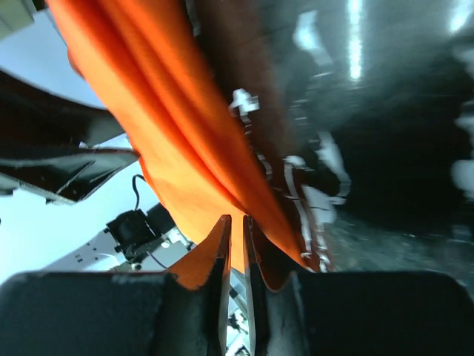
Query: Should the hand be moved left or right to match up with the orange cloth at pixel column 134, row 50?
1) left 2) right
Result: 1) left
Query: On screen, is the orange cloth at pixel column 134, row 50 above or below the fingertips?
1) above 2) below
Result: 1) above
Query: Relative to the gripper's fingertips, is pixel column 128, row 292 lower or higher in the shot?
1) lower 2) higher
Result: 1) lower
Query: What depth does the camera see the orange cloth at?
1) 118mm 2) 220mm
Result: 1) 118mm
